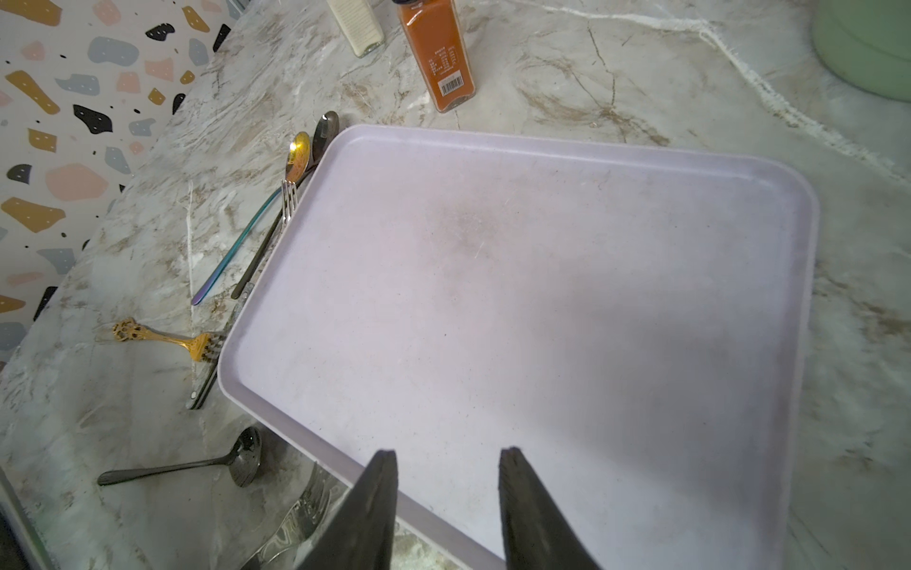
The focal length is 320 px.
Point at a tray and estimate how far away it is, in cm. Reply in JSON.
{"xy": [555, 298], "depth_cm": 21.7}
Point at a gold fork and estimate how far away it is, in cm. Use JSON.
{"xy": [204, 347], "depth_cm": 30.9}
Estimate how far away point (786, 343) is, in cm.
16.9
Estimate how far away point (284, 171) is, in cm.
36.6
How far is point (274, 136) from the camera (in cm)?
39.8
